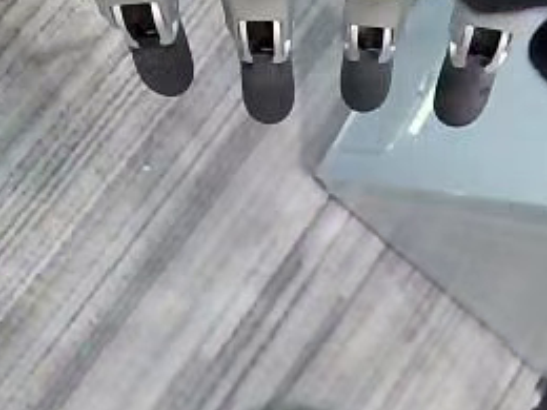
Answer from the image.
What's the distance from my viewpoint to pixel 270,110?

18.3 centimeters

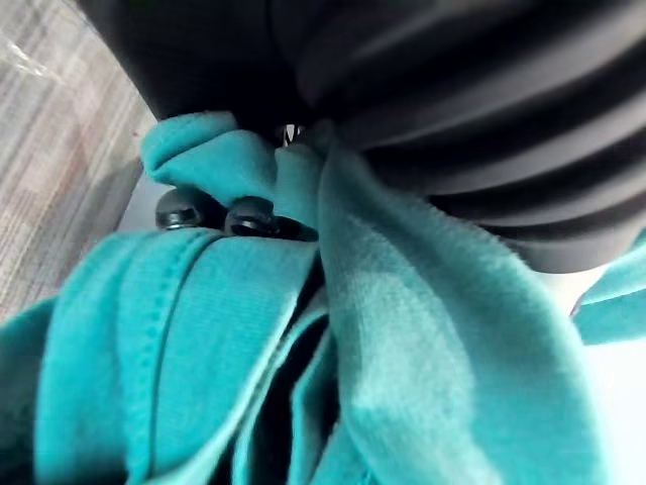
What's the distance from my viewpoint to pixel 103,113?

65.4 centimeters

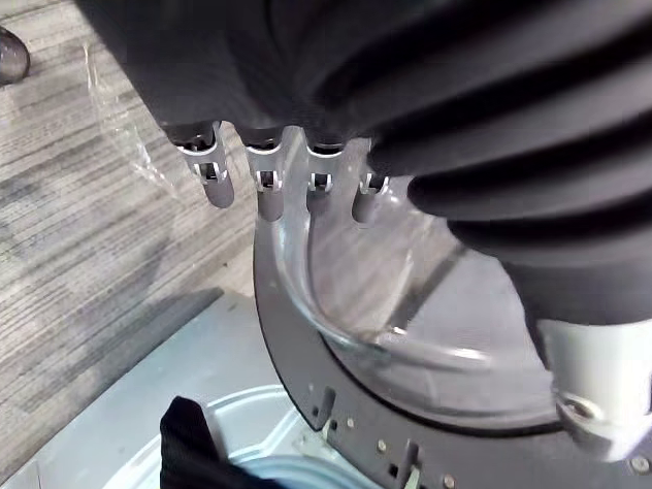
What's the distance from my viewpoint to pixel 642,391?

8.4 centimeters

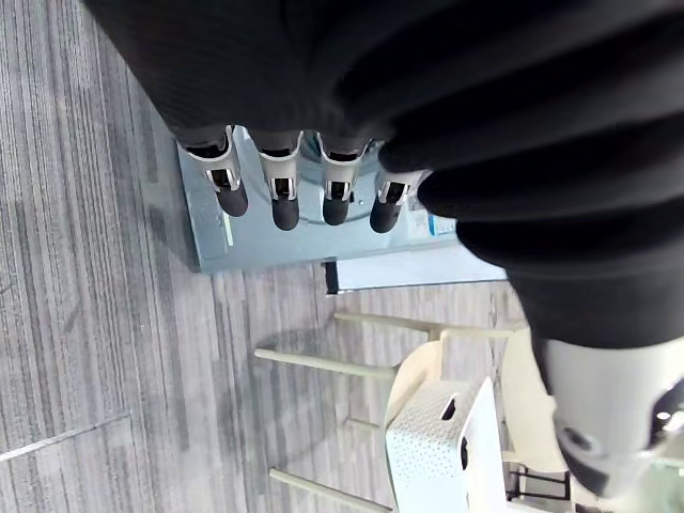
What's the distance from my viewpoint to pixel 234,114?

7.5 centimeters

